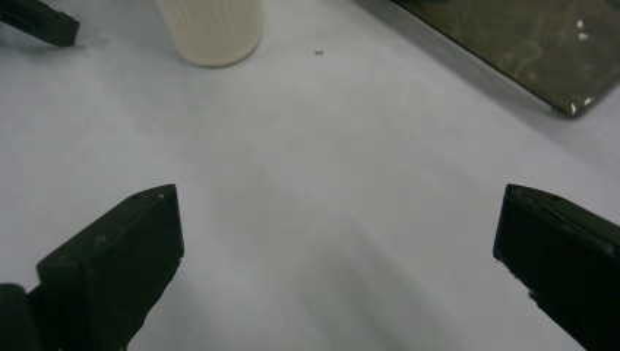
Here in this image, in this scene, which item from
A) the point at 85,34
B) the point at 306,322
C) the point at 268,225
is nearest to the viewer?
the point at 306,322

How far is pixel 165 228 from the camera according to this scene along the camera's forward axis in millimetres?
77

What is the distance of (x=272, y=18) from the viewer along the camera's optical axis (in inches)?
8.93

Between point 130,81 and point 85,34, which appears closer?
point 130,81

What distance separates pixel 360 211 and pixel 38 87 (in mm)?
213

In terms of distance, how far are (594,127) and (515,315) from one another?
12.0 centimetres

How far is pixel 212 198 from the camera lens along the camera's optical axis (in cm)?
16.0

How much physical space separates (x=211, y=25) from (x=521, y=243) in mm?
180

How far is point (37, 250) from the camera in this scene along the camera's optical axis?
148 millimetres

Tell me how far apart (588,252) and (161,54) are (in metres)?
0.234

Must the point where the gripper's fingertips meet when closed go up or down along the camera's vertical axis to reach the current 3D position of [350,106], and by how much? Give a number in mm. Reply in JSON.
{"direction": "up", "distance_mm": 47}

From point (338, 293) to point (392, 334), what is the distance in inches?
1.06

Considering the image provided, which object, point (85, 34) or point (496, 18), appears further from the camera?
point (85, 34)

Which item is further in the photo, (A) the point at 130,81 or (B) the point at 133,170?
(A) the point at 130,81

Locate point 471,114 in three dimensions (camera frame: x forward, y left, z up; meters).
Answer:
(0.182, -0.093, 0.035)

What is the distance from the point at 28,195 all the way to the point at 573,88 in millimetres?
288

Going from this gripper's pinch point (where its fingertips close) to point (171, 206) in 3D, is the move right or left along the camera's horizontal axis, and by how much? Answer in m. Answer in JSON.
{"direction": "left", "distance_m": 0.043}

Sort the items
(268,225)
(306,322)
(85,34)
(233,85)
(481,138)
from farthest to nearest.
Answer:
(85,34), (233,85), (481,138), (268,225), (306,322)

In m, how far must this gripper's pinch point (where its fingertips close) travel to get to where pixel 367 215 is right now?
0.048

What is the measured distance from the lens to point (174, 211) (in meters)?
0.080

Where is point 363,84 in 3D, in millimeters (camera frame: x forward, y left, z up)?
(195, -33, 56)

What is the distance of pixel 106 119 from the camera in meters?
0.185

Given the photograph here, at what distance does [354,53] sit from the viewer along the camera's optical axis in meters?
0.208

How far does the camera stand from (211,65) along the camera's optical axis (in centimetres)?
20.0

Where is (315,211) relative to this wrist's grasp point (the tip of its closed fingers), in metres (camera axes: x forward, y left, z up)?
(0.043, 0.006, -0.011)

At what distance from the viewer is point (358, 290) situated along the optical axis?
5.44 inches

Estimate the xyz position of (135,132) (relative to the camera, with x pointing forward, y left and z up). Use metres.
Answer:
(0.180, 0.099, 0.024)
